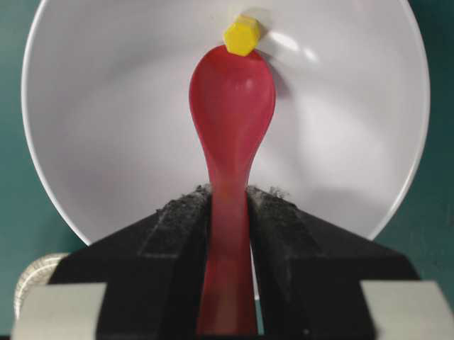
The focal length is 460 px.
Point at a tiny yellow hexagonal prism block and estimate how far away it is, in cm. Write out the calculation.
Location: (242, 35)
Endpoints: (229, 51), (257, 20)
Span in pixels = sqrt((257 - 229)**2 + (51 - 20)**2) = 42 px
Physical span ~ 1.8 cm
Depth = focal length * physical span / span in pixels = 460 * 1.8 / 42 = 19.7 cm
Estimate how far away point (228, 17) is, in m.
0.211
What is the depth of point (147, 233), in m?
0.103
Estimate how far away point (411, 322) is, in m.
0.067
